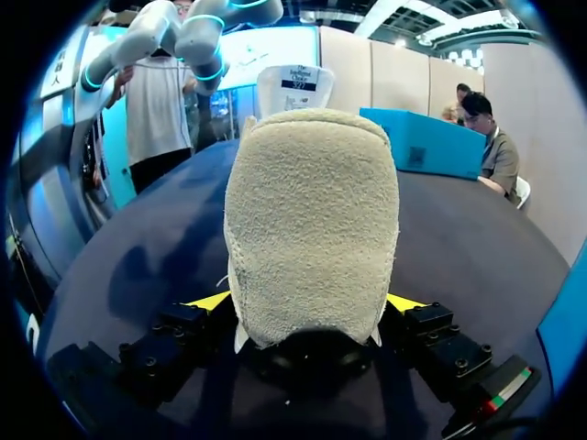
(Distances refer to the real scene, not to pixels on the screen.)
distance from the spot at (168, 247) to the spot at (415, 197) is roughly 37cm
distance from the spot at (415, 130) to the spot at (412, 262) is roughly 33cm
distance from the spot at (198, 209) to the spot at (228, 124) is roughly 209cm
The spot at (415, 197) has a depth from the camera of 28cm.
